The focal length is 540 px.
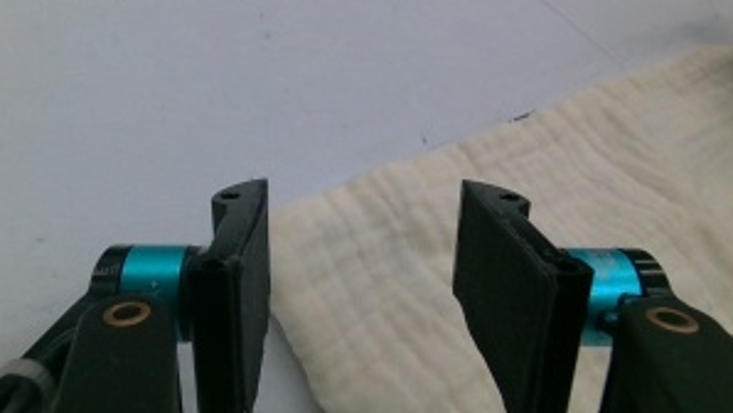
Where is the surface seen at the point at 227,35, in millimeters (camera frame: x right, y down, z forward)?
(-52, -63, 193)

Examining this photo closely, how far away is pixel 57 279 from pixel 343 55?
130 mm

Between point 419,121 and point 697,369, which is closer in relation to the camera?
point 697,369

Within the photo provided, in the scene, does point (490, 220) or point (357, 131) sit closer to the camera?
point (490, 220)

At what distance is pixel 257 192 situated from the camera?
95 millimetres

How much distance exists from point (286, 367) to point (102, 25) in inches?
5.28

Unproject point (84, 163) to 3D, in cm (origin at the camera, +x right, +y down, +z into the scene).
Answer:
(-8.0, -1.2, 14.4)

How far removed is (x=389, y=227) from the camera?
0.164m

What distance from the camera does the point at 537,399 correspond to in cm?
7.8

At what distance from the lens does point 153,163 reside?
151mm

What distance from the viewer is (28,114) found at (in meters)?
0.147

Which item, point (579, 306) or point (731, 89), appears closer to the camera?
point (579, 306)

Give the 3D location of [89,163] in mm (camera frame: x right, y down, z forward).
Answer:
(-79, -12, 144)

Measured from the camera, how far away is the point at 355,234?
0.158 metres

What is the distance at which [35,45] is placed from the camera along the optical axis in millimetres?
163

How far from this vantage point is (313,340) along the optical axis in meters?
0.135

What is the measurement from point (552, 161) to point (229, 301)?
0.533 ft

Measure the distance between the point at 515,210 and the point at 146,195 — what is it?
0.329 ft

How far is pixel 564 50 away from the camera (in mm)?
257

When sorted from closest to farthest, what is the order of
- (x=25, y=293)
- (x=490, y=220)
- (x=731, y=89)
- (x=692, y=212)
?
1. (x=490, y=220)
2. (x=25, y=293)
3. (x=692, y=212)
4. (x=731, y=89)

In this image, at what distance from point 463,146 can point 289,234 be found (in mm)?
78

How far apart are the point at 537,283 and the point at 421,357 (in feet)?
0.237

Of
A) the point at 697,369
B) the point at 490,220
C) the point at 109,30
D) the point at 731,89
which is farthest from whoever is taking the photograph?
the point at 731,89
